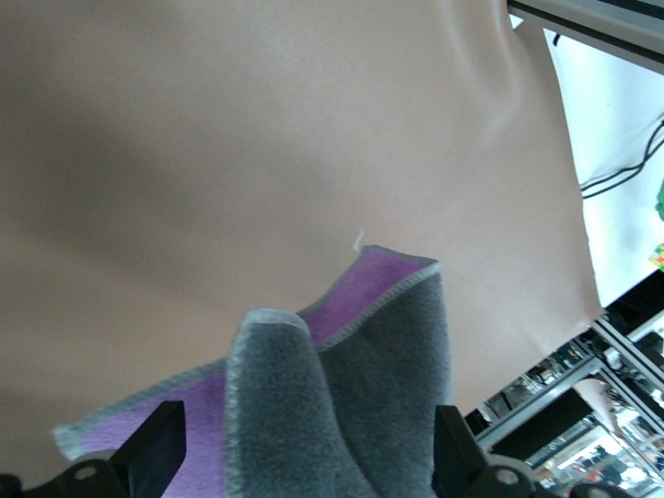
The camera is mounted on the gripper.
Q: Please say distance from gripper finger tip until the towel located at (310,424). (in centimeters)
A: about 0.6 centimeters
